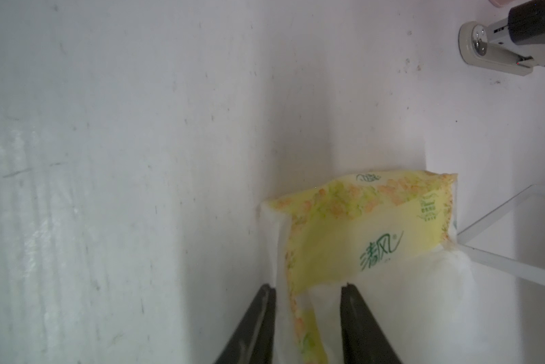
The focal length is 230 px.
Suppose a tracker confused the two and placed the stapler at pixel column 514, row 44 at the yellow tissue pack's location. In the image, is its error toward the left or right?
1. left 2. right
1
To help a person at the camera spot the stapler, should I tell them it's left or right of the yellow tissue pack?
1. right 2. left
1
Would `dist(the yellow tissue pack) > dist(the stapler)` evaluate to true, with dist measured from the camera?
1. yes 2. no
2
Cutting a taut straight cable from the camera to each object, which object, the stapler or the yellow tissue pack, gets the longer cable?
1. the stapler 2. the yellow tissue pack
1
